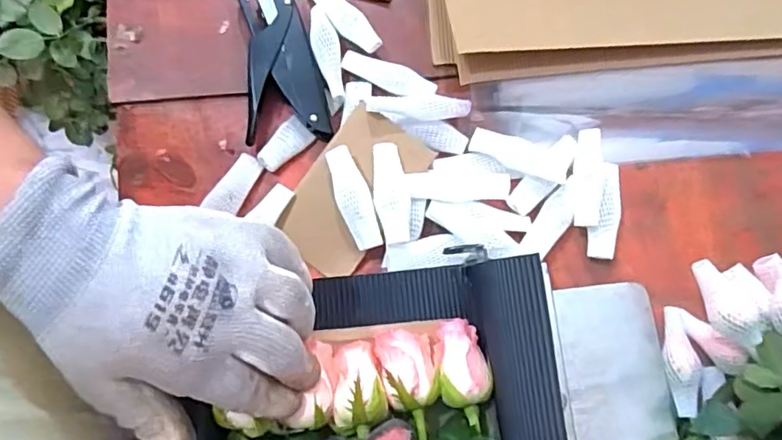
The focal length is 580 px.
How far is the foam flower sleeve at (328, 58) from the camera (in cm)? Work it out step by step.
Opposite edges: (312, 6), (343, 101)
Physical size ≈ 8.7 cm
Apparent size = √((343 - 312)² + (101 - 6)²) = 100 px
Distance = focal length · physical size / apparent size = 580 · 8.7 / 100 = 50.5 cm
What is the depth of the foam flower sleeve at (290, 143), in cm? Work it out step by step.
Opposite edges: (261, 165), (305, 126)
Physical size ≈ 5.1 cm
Apparent size = √((305 - 261)² + (165 - 126)²) = 59 px
Distance = focal length · physical size / apparent size = 580 · 5.1 / 59 = 50.1 cm
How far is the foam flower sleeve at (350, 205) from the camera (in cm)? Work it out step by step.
Opposite edges: (335, 146), (372, 249)
Physical size ≈ 8.8 cm
Apparent size = √((372 - 335)² + (249 - 146)²) = 109 px
Distance = focal length · physical size / apparent size = 580 · 8.8 / 109 = 46.8 cm
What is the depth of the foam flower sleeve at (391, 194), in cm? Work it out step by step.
Opposite edges: (380, 143), (402, 243)
Physical size ≈ 8.5 cm
Apparent size = √((402 - 380)² + (243 - 143)²) = 102 px
Distance = focal length · physical size / apparent size = 580 · 8.5 / 102 = 48.3 cm
